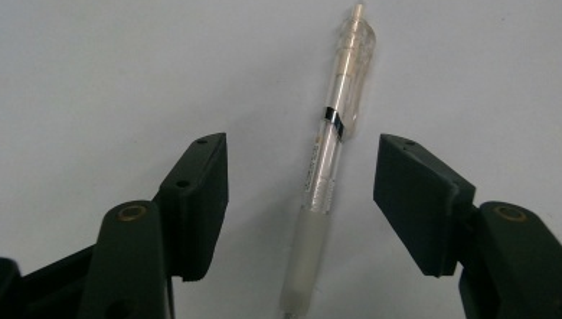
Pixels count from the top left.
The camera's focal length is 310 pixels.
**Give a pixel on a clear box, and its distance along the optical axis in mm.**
I don't see a clear box.

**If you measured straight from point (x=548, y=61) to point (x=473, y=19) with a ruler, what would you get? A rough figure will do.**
Approximately 37 millimetres.

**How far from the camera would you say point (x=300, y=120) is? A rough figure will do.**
Approximately 138 millimetres.

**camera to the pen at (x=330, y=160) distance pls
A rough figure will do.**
Approximately 128 millimetres.

